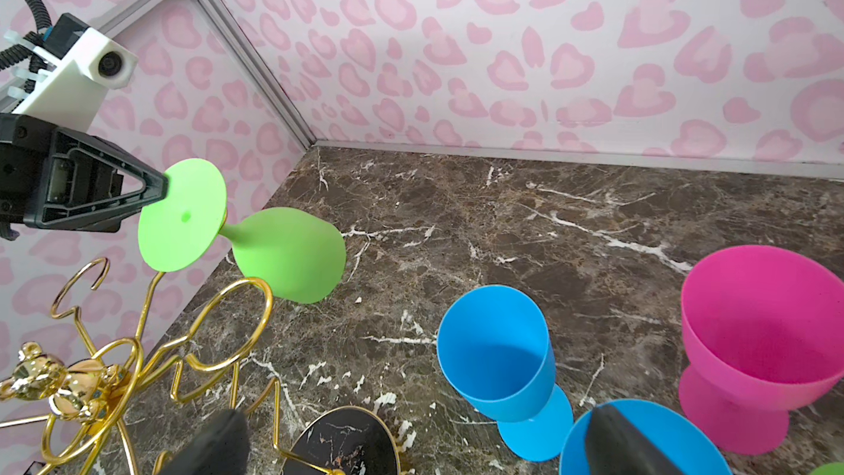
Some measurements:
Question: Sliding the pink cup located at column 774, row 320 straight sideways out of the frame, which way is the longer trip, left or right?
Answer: Left

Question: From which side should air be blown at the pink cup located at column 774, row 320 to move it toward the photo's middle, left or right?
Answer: Right

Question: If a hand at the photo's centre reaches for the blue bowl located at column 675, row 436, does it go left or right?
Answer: Right

